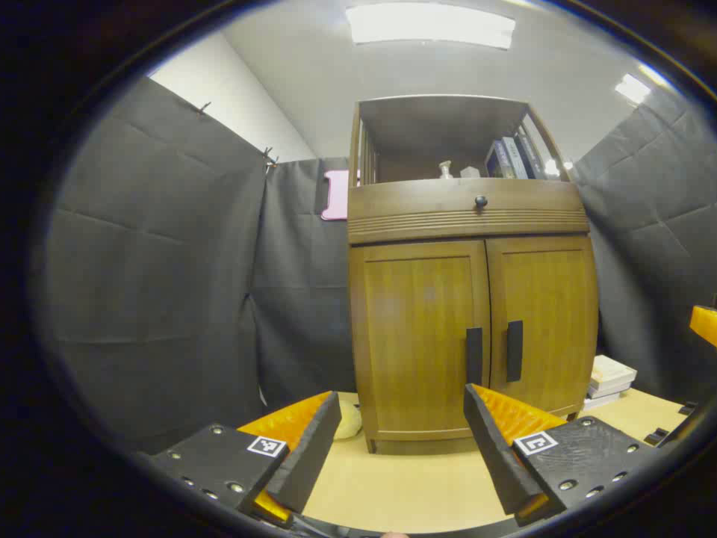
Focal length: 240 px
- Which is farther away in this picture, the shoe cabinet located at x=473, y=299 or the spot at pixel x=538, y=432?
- I'd go with the shoe cabinet located at x=473, y=299.
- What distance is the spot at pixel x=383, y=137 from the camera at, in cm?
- It's about 44.5 cm away.
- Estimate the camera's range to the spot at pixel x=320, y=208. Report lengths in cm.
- The spot at pixel x=320, y=208 sits about 67.5 cm away.
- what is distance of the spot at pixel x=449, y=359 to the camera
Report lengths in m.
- Its depth is about 0.249 m.
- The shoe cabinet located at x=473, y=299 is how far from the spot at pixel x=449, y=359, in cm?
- 8.7 cm or so.
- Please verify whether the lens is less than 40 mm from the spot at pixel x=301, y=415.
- No
